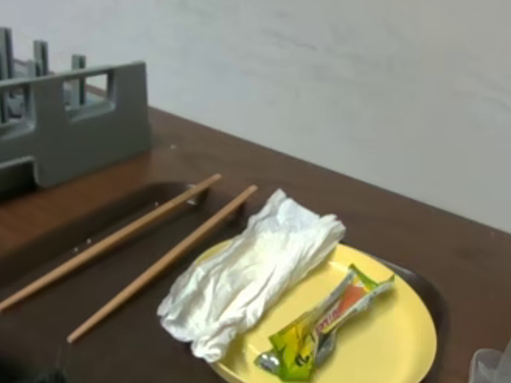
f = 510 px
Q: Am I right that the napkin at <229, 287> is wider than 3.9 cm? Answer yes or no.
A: yes
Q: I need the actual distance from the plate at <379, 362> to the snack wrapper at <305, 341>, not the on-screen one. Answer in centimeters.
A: Approximately 5.6 cm.
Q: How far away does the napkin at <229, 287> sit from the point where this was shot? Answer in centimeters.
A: Estimated at 35.5 cm.
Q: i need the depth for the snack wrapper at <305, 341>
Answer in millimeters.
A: 335 mm, roughly.
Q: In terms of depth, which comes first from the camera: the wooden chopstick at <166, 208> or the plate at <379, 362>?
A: Looks like the plate.
